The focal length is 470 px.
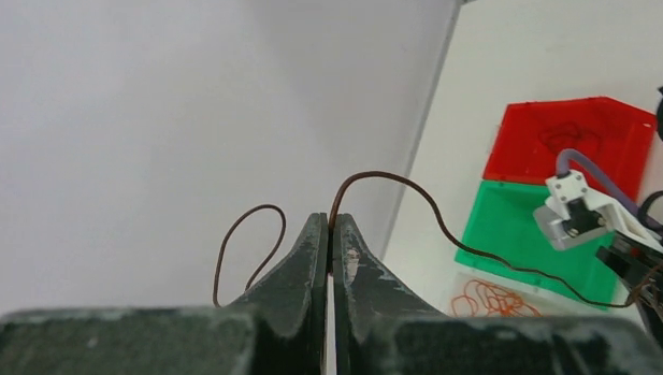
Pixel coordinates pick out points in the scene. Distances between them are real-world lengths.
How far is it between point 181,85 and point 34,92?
0.590ft

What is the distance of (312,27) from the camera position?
78.9cm

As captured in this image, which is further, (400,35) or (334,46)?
(400,35)

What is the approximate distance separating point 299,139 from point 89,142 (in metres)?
0.314

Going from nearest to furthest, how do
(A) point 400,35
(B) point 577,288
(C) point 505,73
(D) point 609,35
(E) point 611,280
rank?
(E) point 611,280 < (B) point 577,288 < (D) point 609,35 < (C) point 505,73 < (A) point 400,35

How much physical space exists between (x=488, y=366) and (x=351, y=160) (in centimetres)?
81.1

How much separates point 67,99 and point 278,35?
1.084ft

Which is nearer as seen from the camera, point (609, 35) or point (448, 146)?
point (609, 35)

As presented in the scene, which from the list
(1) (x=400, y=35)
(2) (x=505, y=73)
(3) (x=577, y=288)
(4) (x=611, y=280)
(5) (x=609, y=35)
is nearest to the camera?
(4) (x=611, y=280)

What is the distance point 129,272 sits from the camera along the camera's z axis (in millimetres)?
627

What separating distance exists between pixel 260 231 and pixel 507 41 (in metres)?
0.548

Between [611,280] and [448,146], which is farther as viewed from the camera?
[448,146]

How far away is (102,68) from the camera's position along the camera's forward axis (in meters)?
0.603

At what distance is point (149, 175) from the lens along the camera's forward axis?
0.640m

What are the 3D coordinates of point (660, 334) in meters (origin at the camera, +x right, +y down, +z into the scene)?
(0.236, 0.106, 0.333)

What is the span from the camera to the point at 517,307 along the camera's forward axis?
592mm

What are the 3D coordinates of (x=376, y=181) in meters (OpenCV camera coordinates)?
(0.085, -0.013, 0.872)

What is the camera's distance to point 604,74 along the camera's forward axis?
646mm

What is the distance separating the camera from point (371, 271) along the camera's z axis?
96 millimetres

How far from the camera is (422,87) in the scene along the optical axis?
3.096ft

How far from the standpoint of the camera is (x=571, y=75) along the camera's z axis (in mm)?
688

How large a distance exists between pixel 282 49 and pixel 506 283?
491mm

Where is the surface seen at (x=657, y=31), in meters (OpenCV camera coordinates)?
(0.442, -0.212, 0.609)
